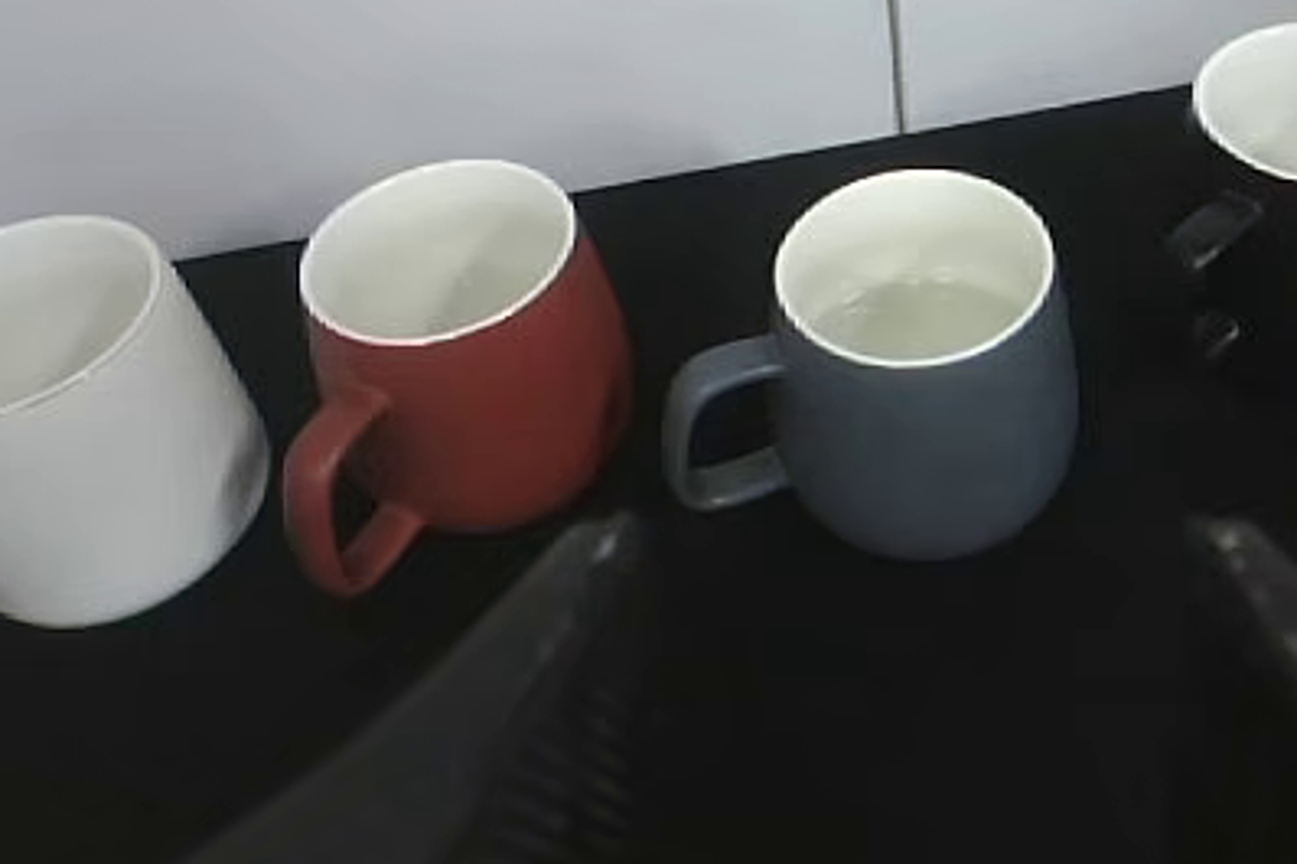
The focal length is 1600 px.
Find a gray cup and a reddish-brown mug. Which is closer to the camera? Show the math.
Gray cup: at (878, 445), depth: about 43.4 cm
Reddish-brown mug: at (457, 298), depth: about 51.4 cm
Depths: 43.4 < 51.4
Closer to the camera: gray cup
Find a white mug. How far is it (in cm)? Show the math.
Pixel: (53, 396)
Edge pixels: (47, 220), (47, 624)
Size in the image = 624 - 220 = 404 px
Physical size: about 11.8 cm
Distance from the camera = focal length * physical size / size in the image = 1600 * 11.8 / 404 = 46.7 cm
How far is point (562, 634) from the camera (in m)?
0.09
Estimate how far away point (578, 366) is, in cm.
47.1
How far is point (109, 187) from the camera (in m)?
0.58
